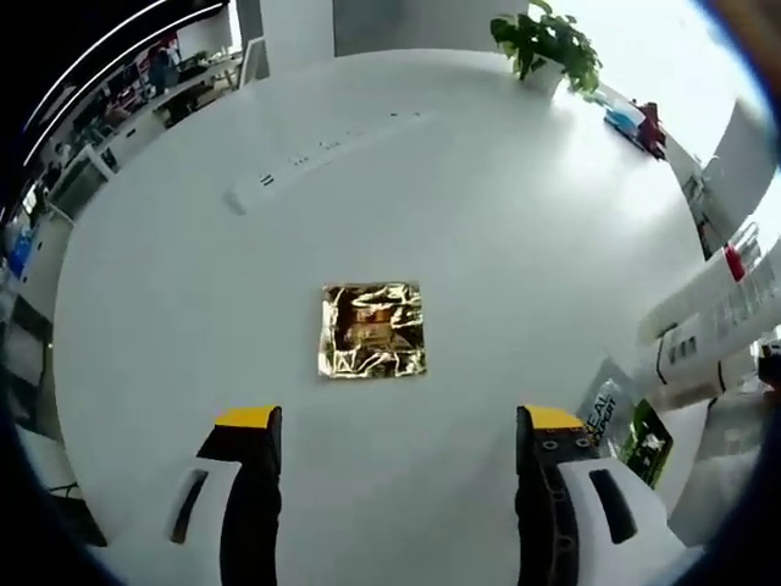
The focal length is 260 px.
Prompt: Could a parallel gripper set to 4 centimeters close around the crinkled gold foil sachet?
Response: no

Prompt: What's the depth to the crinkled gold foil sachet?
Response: 15.6 centimeters

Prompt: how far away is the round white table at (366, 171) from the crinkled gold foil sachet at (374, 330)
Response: 15.8 centimeters

